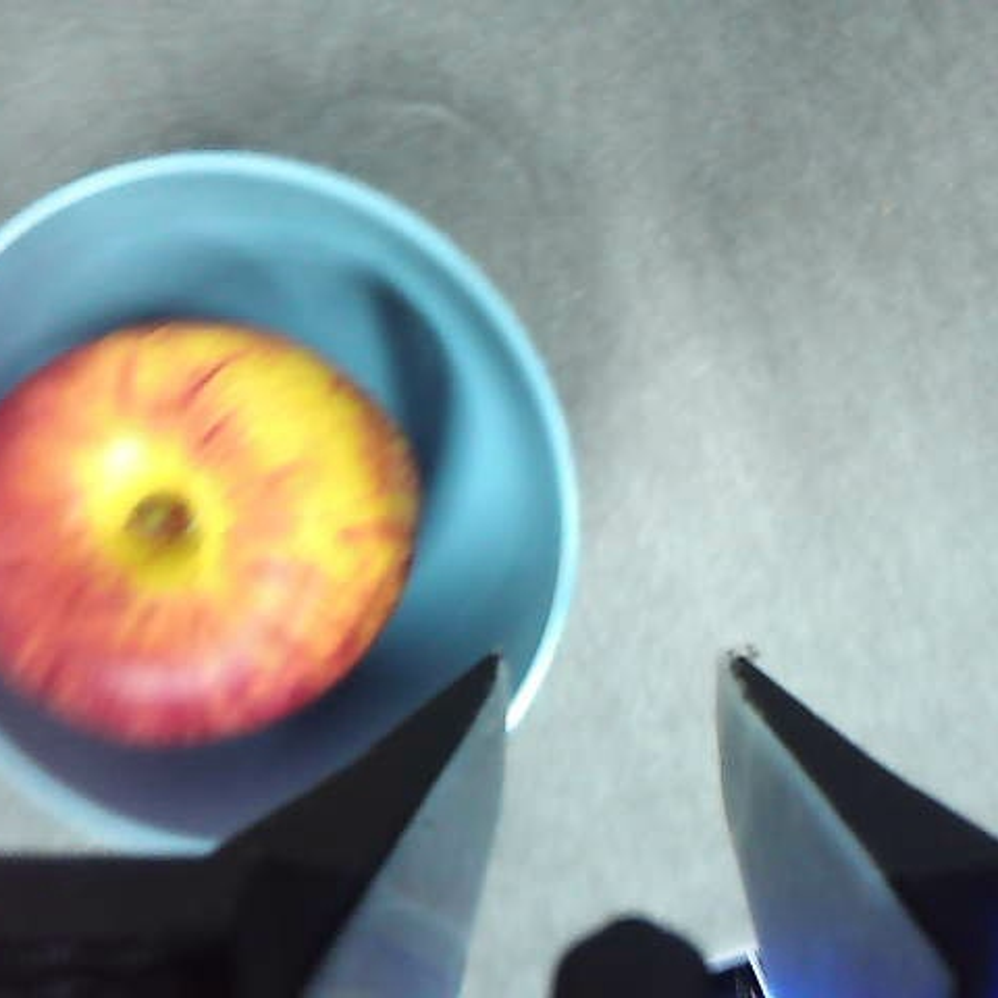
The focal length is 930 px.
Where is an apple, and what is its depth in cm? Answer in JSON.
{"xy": [184, 510], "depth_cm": 15.5}
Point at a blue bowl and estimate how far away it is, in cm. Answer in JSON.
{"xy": [263, 240], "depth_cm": 18.4}
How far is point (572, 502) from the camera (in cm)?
15.6
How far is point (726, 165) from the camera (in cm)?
20.7
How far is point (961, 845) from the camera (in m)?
0.083
